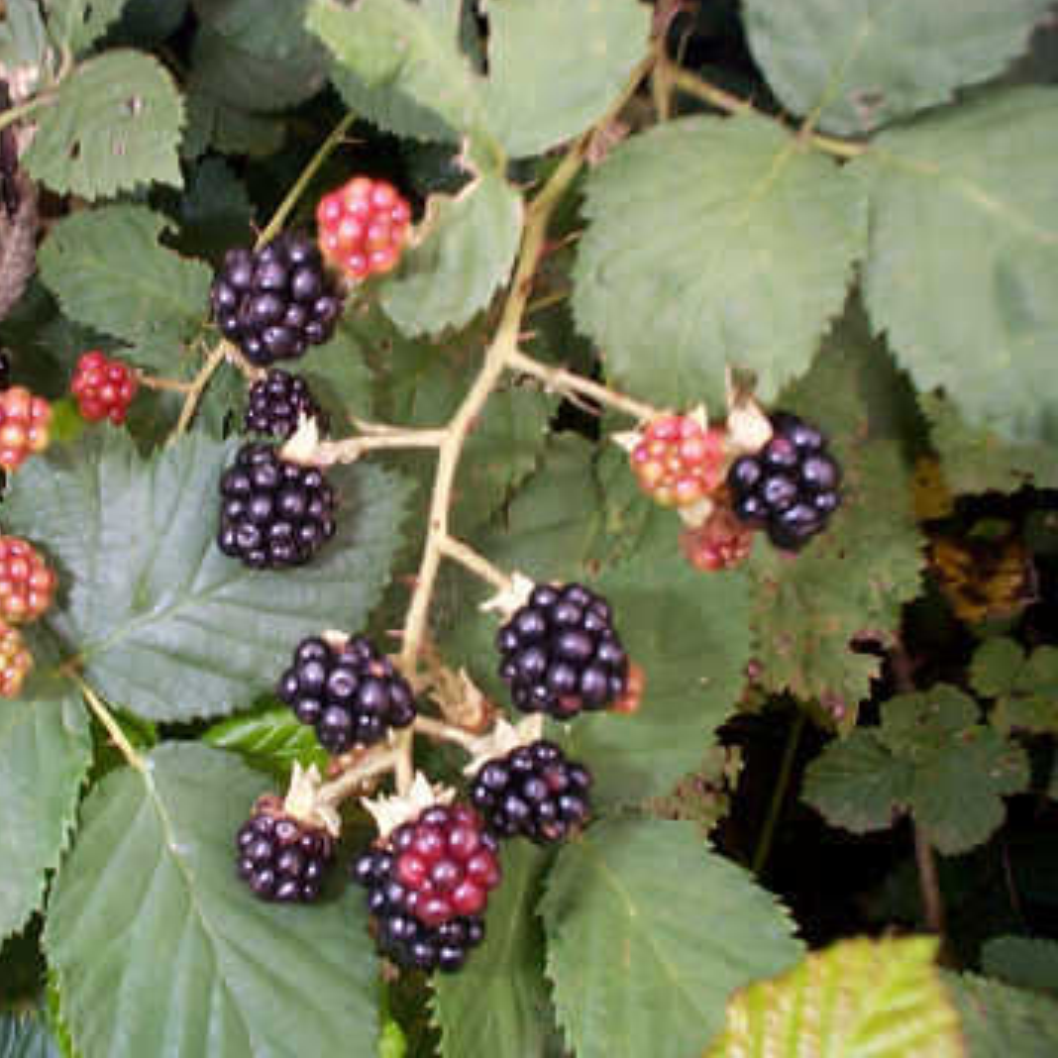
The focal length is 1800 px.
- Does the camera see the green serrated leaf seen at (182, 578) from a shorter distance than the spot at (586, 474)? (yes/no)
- Yes
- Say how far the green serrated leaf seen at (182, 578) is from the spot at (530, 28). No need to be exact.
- The vector from the green serrated leaf seen at (182, 578) to the spot at (530, 28) has a length of 0.10 m.
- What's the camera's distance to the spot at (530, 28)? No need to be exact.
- The depth of the spot at (530, 28) is 0.26 m.
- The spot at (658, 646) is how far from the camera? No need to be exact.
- By my estimate, the spot at (658, 646) is 0.29 m from the camera.
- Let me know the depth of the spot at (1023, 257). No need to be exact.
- The distance from the camera to the spot at (1023, 257) is 0.25 m.
